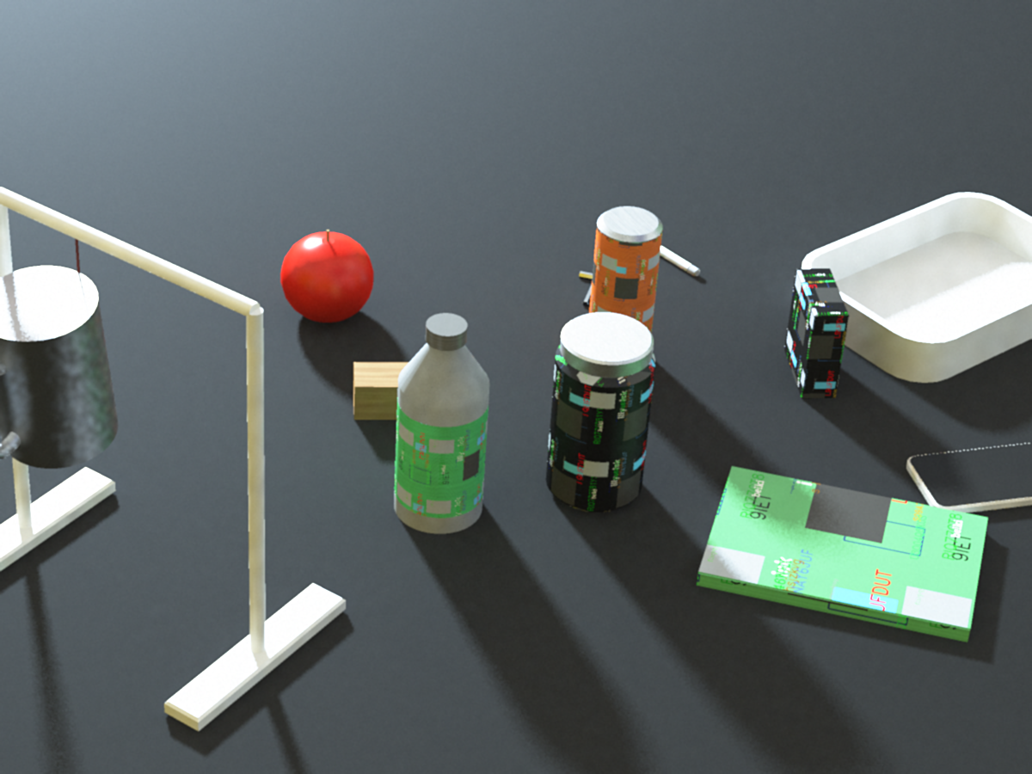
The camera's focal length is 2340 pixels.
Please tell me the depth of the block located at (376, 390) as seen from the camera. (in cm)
186
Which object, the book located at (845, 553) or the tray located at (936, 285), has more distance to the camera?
tray
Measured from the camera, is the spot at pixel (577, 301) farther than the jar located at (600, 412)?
yes
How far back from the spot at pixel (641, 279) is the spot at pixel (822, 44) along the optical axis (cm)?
58
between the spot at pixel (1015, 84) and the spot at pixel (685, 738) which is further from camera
spot at pixel (1015, 84)
